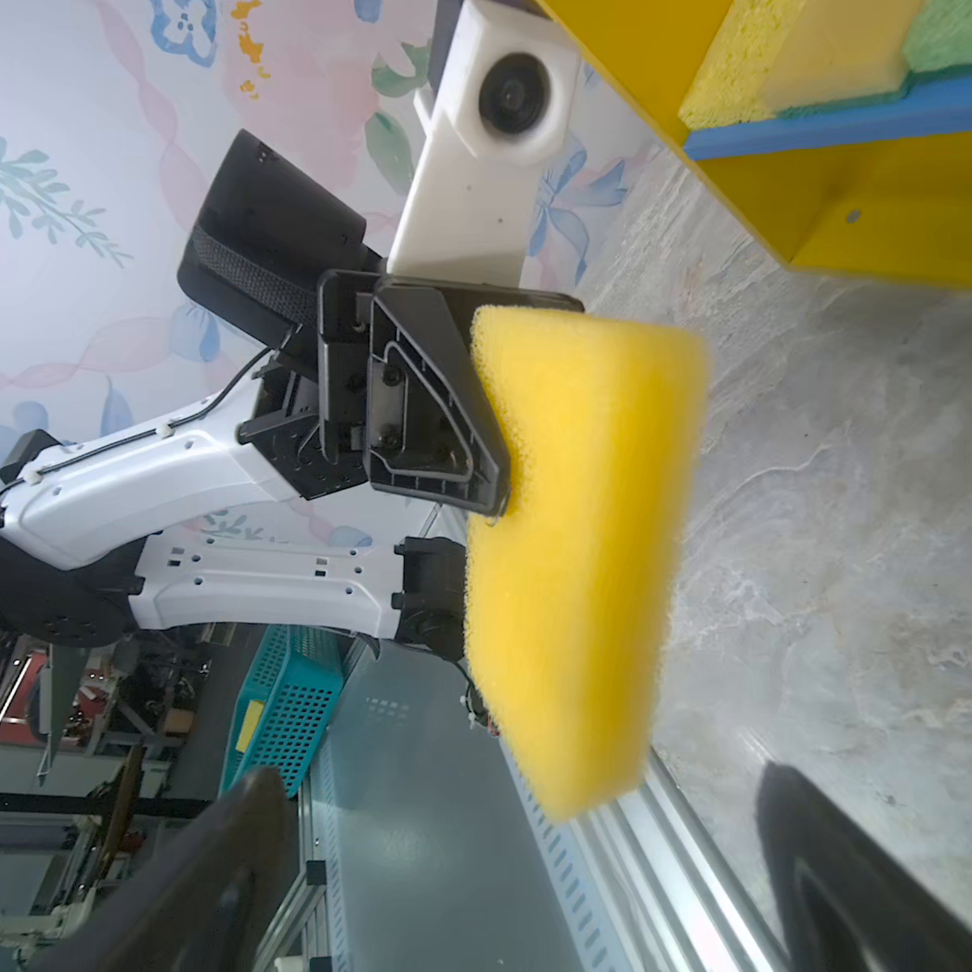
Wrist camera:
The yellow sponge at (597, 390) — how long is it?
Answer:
0.102 metres.
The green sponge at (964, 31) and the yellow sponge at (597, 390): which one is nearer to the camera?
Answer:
The yellow sponge.
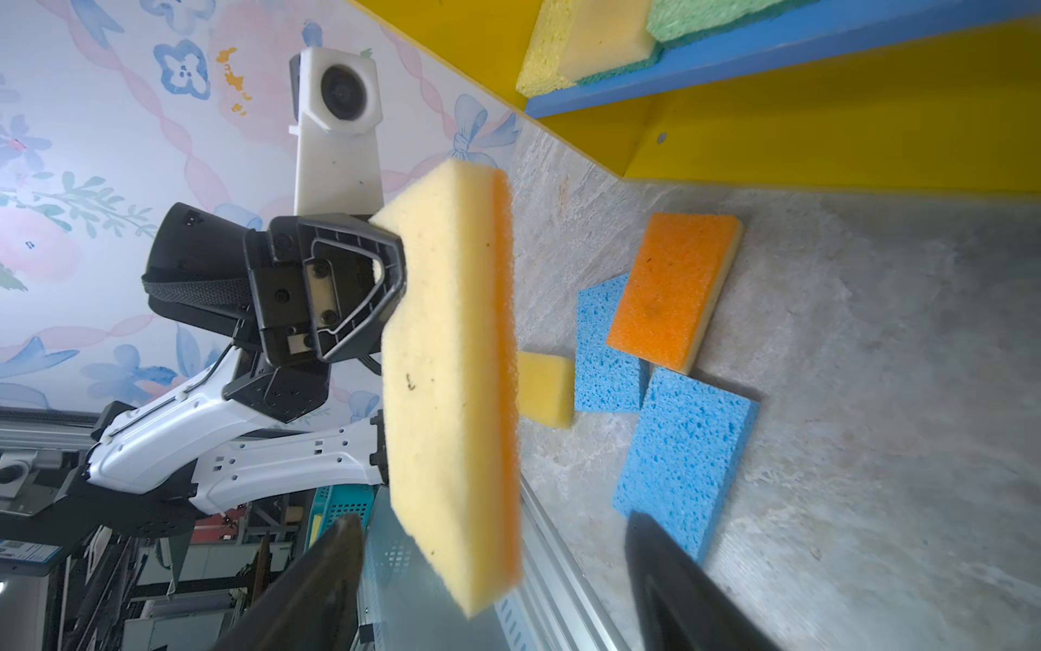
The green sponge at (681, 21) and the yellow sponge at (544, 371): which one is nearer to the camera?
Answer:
The green sponge.
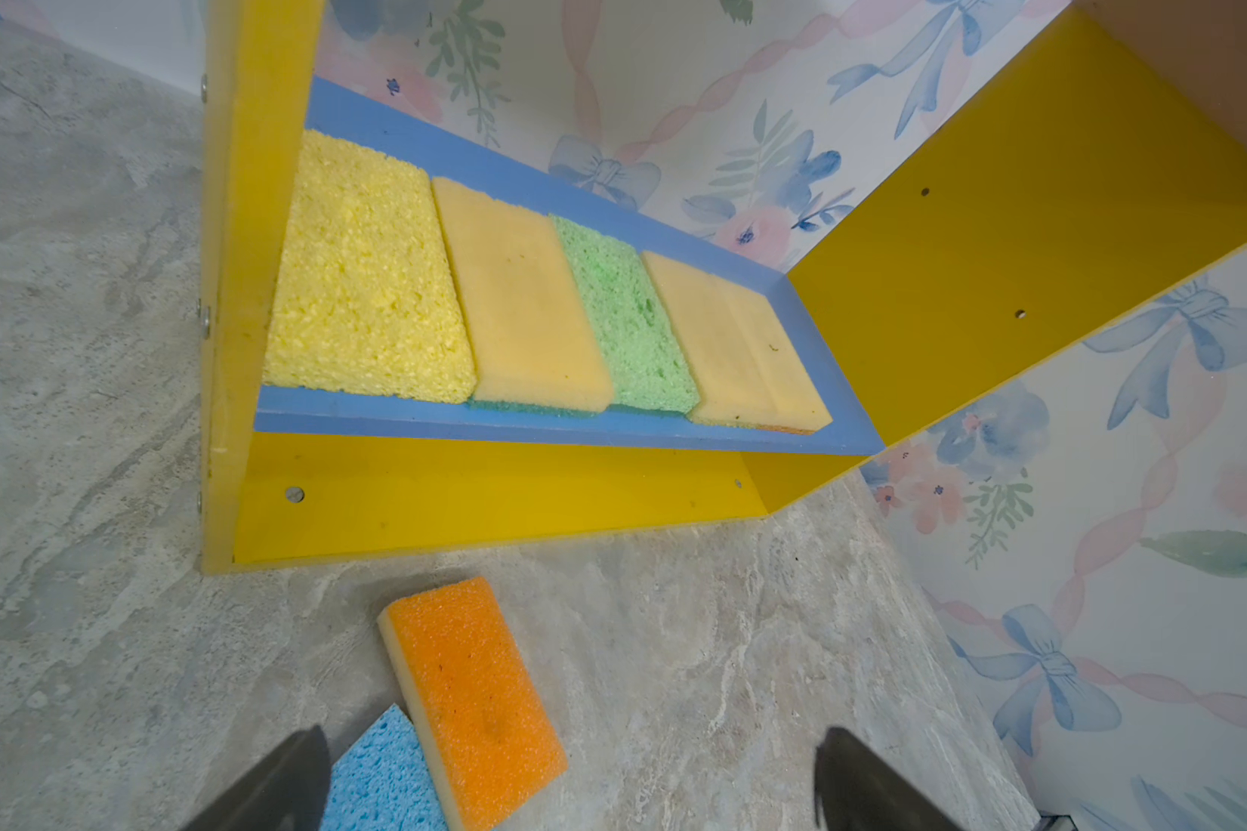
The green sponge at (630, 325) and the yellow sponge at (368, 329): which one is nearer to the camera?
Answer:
The yellow sponge.
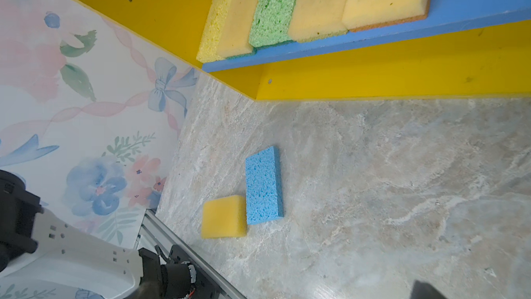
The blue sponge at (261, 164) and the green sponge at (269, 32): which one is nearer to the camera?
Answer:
The green sponge.
